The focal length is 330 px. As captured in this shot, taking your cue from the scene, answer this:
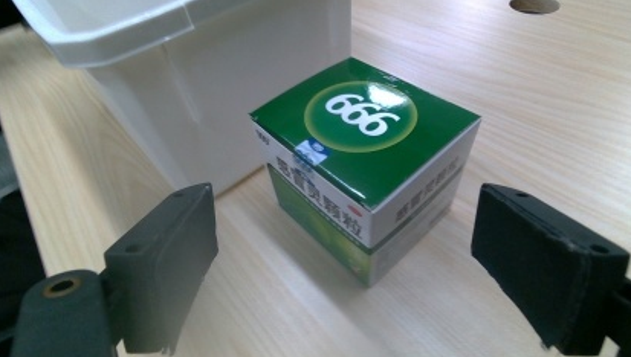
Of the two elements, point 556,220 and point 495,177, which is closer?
point 556,220

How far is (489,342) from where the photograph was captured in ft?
0.515

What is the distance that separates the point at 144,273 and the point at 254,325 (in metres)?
0.126

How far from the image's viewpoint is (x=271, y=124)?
16.3 centimetres

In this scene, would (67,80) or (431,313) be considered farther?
(67,80)

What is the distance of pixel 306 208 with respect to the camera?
18.1 centimetres

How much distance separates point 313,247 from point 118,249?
0.472ft

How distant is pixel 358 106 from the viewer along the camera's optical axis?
16.5 centimetres

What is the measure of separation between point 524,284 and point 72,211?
0.280 meters

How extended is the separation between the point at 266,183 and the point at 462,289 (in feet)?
0.458

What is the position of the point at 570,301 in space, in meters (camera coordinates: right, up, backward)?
(0.051, -0.025, -0.066)

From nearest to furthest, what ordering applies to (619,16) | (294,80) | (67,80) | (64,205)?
(294,80)
(64,205)
(619,16)
(67,80)

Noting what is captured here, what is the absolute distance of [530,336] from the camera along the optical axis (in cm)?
15.7

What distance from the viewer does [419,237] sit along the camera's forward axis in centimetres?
18.9

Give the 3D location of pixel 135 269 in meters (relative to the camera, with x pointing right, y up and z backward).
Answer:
(-0.034, -0.017, -0.063)

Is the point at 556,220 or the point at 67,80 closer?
the point at 556,220

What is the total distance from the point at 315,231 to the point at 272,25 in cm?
11.7

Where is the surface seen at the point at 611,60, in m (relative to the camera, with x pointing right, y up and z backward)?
(0.254, 0.102, -0.284)

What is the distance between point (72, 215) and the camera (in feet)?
0.782

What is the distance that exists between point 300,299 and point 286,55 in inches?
5.60

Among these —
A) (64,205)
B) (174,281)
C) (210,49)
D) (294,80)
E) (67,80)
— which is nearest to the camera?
(174,281)

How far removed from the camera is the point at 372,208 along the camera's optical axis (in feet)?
0.414

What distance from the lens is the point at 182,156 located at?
0.192 m
